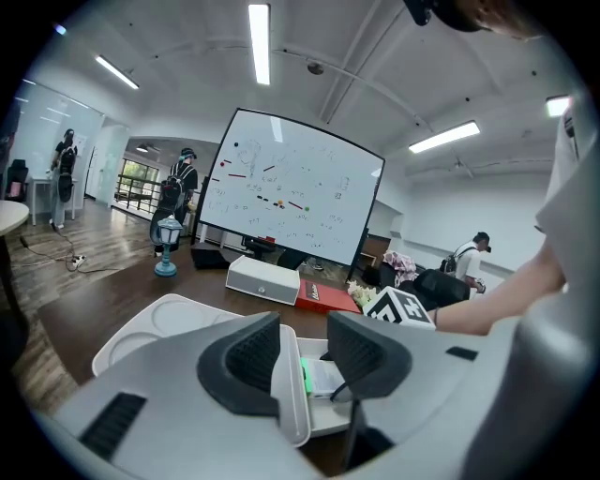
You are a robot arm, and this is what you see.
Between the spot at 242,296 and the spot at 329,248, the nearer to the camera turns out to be the spot at 242,296.
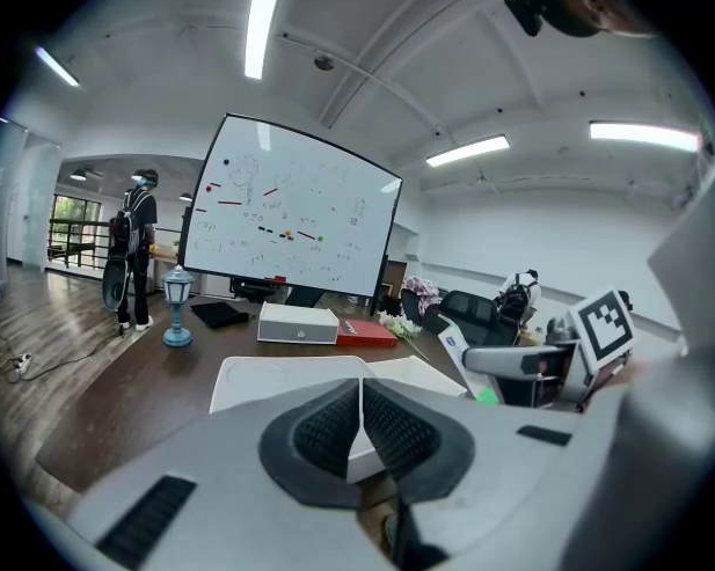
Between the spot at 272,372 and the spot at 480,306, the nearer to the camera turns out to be the spot at 272,372.
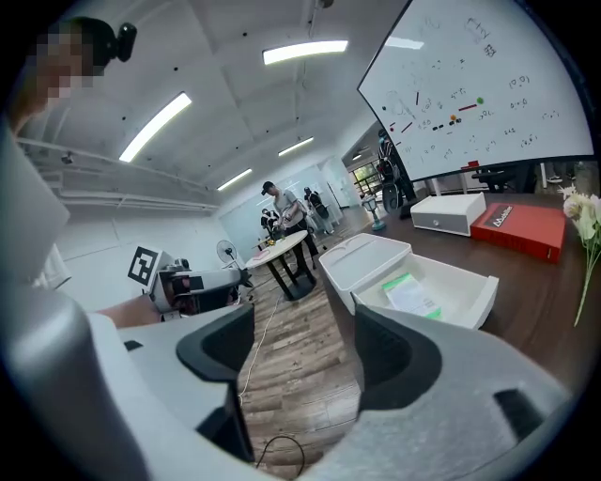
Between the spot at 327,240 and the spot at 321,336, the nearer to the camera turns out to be the spot at 321,336.
